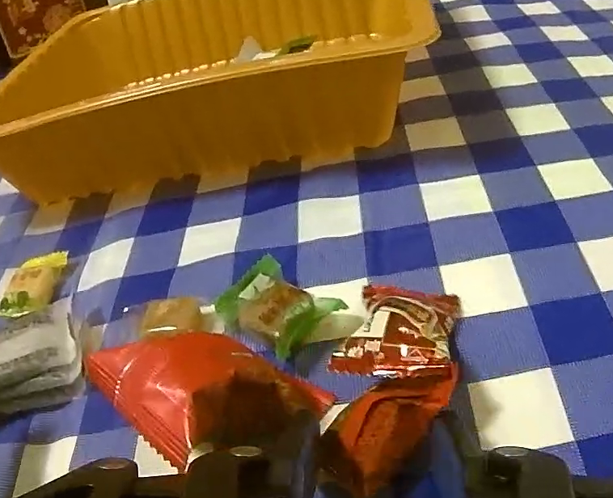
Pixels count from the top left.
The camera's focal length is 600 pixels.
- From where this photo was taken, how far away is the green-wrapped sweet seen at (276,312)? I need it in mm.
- It's 208 millimetres away.
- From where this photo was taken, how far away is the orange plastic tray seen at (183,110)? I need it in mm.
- It's 279 millimetres away.
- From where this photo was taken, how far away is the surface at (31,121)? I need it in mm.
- It's 275 millimetres away.
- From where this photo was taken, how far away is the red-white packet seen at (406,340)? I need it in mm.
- It's 151 millimetres away.
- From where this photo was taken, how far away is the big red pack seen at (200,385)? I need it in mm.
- It's 133 millimetres away.
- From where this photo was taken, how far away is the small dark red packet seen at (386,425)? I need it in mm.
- It's 138 millimetres away.
